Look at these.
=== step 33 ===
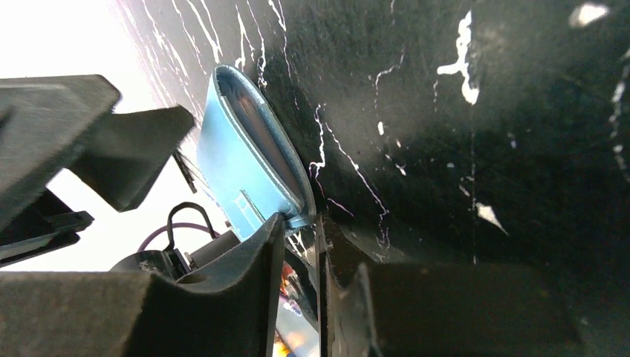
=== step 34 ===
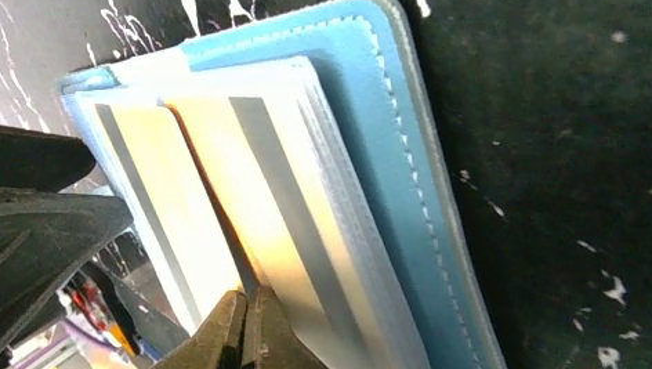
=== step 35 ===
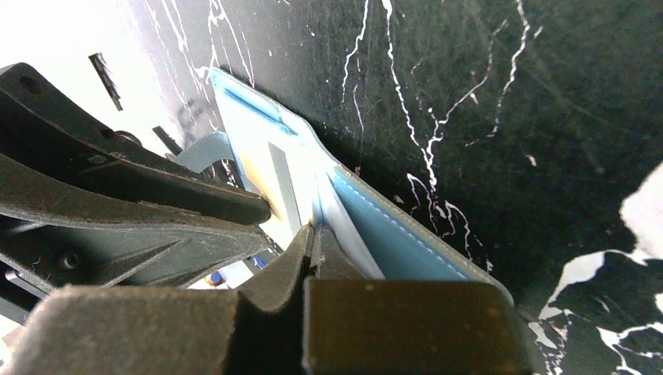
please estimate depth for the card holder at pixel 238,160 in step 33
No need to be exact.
around 15 centimetres
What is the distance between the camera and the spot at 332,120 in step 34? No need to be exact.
around 10 centimetres
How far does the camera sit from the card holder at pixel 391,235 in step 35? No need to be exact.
around 10 centimetres
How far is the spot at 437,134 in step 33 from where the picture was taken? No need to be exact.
around 7 centimetres
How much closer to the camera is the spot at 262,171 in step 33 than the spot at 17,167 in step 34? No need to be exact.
7 centimetres
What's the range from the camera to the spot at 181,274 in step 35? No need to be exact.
around 16 centimetres
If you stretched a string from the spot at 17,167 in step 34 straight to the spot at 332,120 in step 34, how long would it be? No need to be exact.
around 16 centimetres
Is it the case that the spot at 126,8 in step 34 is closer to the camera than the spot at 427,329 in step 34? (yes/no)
no
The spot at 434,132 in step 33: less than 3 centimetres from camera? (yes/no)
no
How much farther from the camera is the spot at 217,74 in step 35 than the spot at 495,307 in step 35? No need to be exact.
around 13 centimetres
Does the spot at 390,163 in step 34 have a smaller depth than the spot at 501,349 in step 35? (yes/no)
no
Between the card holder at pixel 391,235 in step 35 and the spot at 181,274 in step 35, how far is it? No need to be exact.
around 11 centimetres
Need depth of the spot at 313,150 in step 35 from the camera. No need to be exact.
around 12 centimetres
